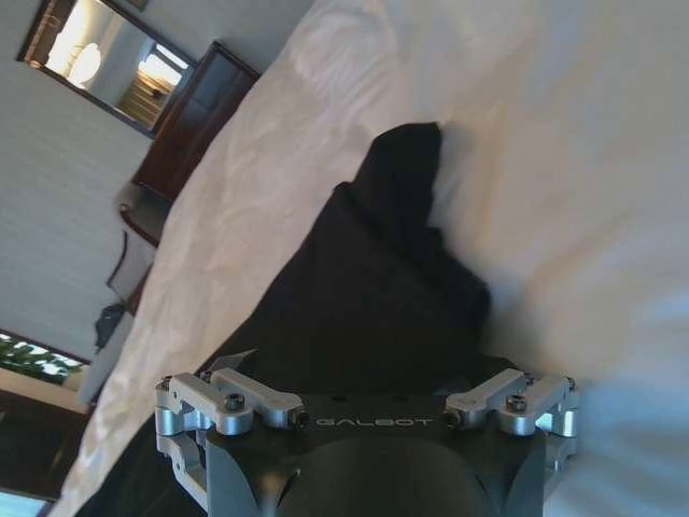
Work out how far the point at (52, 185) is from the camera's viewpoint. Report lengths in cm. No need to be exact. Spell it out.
Three hundred forty centimetres
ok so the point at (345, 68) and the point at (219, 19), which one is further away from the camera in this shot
The point at (219, 19)
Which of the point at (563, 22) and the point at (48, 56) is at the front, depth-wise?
The point at (563, 22)
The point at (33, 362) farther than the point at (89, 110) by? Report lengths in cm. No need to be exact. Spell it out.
One hundred fifty-seven centimetres
